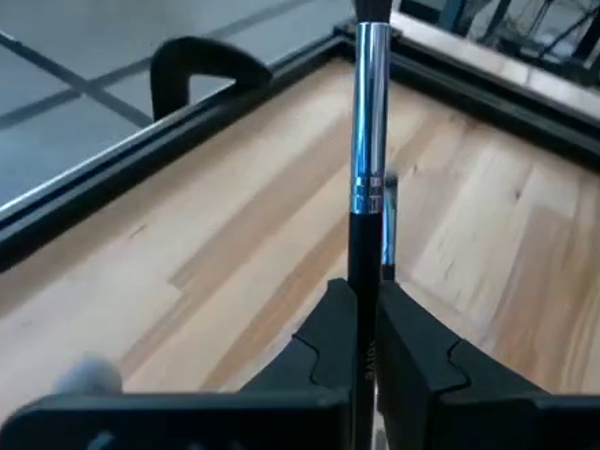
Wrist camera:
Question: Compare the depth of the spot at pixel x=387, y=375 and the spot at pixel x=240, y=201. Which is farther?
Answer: The spot at pixel x=240, y=201.

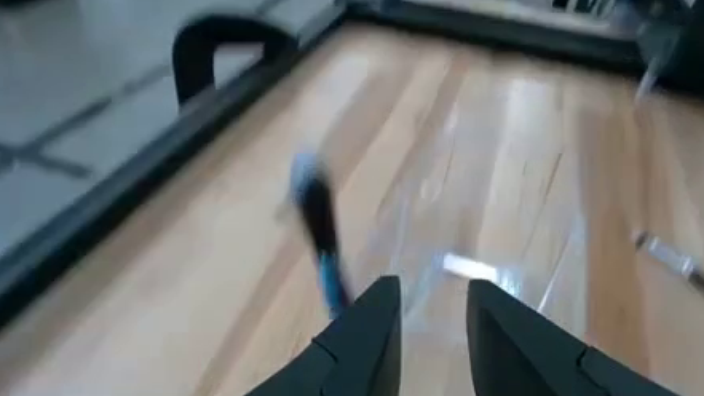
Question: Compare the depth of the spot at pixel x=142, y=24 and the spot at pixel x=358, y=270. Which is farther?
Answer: The spot at pixel x=142, y=24.

